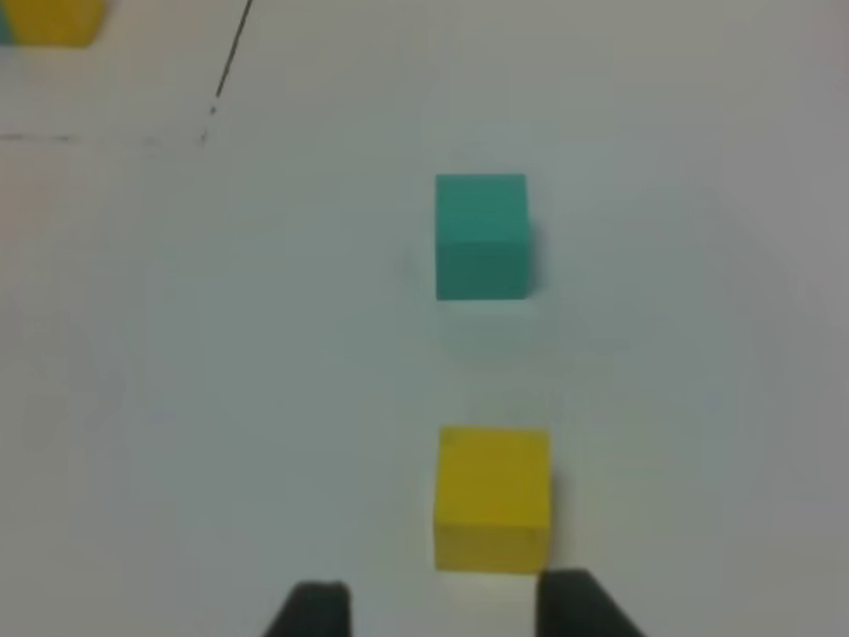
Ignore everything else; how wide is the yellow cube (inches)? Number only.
1.5
